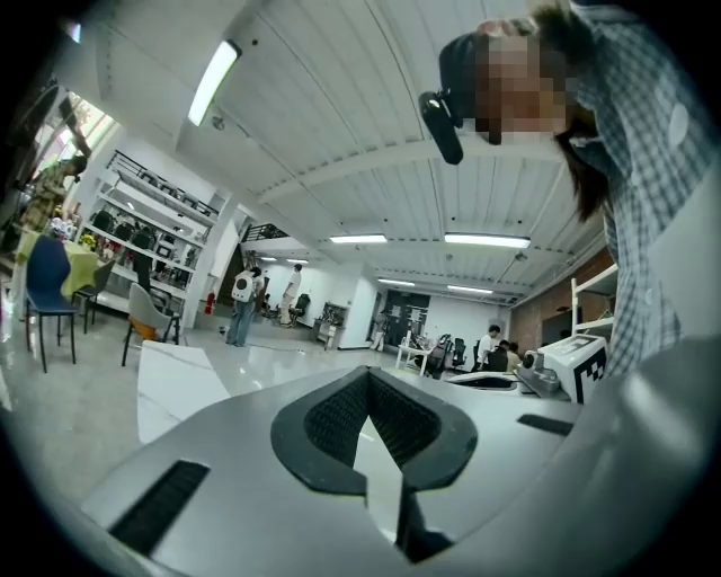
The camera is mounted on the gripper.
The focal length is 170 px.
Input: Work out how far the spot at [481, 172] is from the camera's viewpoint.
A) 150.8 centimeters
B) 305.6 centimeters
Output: A) 150.8 centimeters
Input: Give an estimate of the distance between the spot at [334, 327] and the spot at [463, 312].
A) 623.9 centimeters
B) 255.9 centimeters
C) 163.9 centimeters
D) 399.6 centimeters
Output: D) 399.6 centimeters
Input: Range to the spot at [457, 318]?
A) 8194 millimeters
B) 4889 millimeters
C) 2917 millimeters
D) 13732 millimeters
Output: B) 4889 millimeters
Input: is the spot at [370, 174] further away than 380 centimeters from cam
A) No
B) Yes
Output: A) No
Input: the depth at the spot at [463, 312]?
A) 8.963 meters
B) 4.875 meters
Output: B) 4.875 meters
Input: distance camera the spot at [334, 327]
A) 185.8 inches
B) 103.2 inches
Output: A) 185.8 inches
